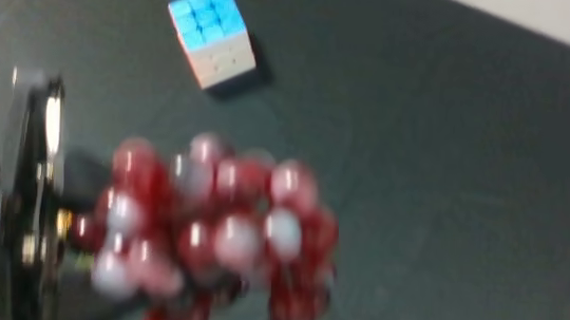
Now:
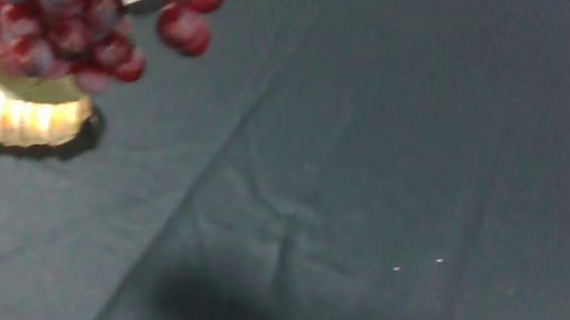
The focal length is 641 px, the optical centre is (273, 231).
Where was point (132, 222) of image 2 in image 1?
out of view
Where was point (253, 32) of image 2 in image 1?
[337, 125]
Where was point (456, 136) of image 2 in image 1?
[530, 267]
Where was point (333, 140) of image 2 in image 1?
[408, 263]
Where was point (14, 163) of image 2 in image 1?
hidden
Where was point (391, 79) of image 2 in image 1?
[470, 193]
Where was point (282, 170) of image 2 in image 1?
[359, 294]
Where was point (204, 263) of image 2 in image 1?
out of view
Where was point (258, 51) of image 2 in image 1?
[340, 149]
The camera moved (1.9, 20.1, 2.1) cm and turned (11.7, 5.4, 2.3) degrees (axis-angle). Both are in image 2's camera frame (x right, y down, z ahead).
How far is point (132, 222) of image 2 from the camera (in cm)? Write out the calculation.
Same point in image 1: out of view, so can't triangulate
Estimated depth ≈ 46.5 cm
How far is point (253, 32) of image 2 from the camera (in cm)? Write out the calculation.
Same point in image 1: (337, 125)
Lens distortion: small
Without the rotation = (337, 125) rotated by (-11.7, -5.4, -2.3) degrees = (274, 256)
Disparity in y = 256 − 32 = 224 px
Pixels from centre = 256 − 231 = 25 px
Depth = (focal length × move down − pixels from centre × move ahead) ÷ disparity = (641 × 20.1 − 25 × 2.1) ÷ 224 = (12884.1 − 52.5) ÷ 224 = 12831.6 ÷ 224 = 57.3 cm
